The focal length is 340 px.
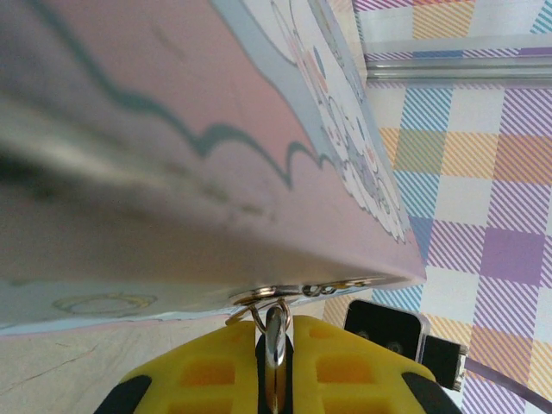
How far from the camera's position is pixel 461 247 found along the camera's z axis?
617 mm

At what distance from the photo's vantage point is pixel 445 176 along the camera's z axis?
2.125 feet

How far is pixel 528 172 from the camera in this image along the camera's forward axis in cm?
59.9

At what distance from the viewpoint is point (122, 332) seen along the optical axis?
0.178 metres

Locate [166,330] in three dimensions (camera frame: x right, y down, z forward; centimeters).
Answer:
(-6.5, 7.7, 21.1)

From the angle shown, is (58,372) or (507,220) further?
(507,220)

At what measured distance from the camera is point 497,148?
0.623 metres

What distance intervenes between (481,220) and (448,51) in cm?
32.2

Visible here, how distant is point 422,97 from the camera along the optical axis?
688mm

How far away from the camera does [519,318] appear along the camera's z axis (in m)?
0.567

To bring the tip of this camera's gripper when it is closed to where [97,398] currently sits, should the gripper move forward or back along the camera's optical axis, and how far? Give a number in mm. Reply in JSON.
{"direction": "forward", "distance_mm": 76}

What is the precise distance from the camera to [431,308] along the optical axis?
2.029 ft

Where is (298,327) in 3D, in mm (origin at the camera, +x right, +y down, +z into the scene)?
(7, 29, 82)

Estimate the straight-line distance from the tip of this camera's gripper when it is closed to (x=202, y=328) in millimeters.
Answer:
172

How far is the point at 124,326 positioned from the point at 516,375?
651mm

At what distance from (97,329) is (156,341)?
50 mm

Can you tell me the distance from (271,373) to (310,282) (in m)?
0.023

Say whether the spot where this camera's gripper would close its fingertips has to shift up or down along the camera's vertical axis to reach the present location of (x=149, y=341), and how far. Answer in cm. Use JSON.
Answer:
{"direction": "down", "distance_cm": 4.4}

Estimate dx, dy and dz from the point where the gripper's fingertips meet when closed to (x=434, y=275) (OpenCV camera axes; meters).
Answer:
(0.302, 0.090, 0.533)

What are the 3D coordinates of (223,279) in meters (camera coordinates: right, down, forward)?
(-0.009, 0.014, 0.064)

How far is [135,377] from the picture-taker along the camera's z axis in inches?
2.43

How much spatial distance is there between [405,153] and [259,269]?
0.688m

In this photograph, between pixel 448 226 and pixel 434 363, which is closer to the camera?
pixel 434 363

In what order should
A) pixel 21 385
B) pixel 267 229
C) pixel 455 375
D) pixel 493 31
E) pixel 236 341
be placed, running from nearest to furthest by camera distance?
pixel 267 229
pixel 236 341
pixel 21 385
pixel 455 375
pixel 493 31

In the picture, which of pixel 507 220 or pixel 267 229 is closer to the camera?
pixel 267 229

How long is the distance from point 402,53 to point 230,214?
738 millimetres

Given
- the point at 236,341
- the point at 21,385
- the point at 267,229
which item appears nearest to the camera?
the point at 267,229
